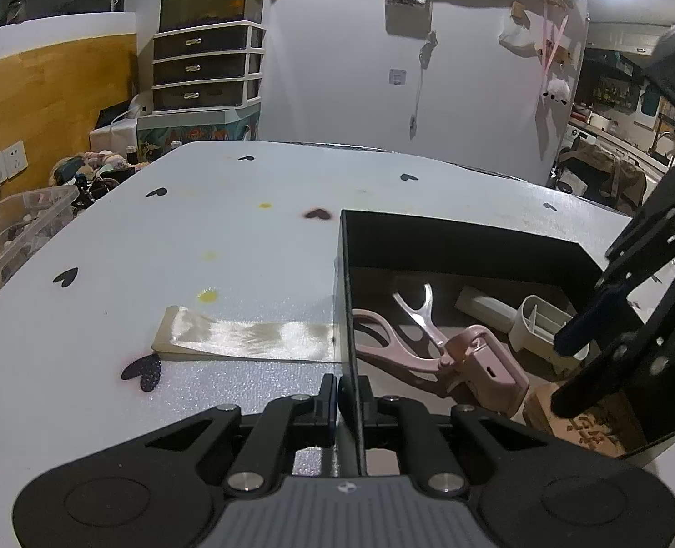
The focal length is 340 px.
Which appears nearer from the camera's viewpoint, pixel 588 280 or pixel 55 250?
pixel 588 280

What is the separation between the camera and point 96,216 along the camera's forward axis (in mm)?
337

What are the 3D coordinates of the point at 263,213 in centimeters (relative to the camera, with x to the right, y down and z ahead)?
(-7.8, -6.5, 35.3)

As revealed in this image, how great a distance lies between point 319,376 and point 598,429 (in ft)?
0.575

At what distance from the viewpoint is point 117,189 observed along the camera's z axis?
40.0 cm

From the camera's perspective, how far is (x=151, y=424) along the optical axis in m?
0.152

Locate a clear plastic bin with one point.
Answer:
[19,227]

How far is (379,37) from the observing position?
0.935m

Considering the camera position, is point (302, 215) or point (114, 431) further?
point (302, 215)

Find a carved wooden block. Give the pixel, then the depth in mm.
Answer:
(588, 422), 145 mm

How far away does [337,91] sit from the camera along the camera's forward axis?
3.504 ft

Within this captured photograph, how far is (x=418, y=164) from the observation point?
0.540 m

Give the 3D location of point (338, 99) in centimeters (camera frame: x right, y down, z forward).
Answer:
(-0.1, -61.6, 108.3)

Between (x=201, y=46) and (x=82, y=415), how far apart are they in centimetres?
104.2

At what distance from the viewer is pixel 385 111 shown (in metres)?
1.089

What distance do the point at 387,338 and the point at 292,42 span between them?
1157 millimetres

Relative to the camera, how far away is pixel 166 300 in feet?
0.760

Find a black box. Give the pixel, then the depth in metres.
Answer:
(456,240), 0.236 metres

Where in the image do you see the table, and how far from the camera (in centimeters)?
[210, 227], 32.3 centimeters

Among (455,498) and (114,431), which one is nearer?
(455,498)

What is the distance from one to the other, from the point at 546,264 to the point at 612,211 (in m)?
0.542
